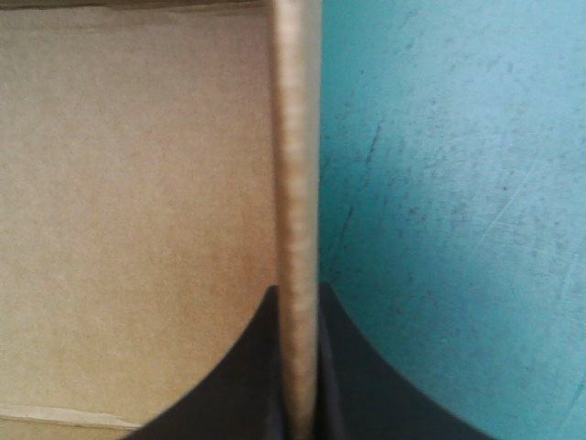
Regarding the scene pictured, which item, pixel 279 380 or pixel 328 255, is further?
pixel 328 255

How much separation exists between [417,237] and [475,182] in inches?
1.82

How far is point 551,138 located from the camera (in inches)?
10.07

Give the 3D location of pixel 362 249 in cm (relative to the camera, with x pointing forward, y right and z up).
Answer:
(28.4, 4.4, -3.2)

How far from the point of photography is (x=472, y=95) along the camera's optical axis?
0.897 ft

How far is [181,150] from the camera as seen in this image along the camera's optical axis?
0.540ft

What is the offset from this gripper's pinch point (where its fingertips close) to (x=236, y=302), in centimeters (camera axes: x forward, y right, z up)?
(5.5, -2.3, -0.8)

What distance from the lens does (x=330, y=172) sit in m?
0.30

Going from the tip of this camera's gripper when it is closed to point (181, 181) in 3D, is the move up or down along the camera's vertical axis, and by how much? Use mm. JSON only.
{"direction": "up", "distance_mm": 39}

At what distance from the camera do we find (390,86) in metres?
0.29

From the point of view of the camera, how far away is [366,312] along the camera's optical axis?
27.8 cm

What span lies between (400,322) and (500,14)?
0.19m

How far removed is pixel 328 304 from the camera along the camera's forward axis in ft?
0.35

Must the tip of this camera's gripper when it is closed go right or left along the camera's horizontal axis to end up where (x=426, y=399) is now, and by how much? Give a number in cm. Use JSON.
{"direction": "right", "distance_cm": 1.9}

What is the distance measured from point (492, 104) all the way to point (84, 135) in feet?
0.73

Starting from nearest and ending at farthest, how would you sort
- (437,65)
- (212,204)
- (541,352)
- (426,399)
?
(426,399) → (212,204) → (541,352) → (437,65)

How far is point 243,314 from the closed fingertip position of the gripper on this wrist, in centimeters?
6.1

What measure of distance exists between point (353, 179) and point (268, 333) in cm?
20.9

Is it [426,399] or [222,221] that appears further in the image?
[222,221]

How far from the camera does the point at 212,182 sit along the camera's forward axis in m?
0.17

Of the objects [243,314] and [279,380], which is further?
[243,314]

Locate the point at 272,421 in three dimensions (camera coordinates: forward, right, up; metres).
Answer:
(0.064, -0.003, -0.031)

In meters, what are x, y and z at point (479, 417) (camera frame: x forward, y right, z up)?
(0.250, 0.102, -0.120)

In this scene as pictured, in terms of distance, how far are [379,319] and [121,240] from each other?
0.17m

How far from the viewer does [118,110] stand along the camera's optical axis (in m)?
0.16

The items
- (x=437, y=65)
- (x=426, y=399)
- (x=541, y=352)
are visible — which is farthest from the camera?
(x=437, y=65)

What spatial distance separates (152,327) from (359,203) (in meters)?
0.15
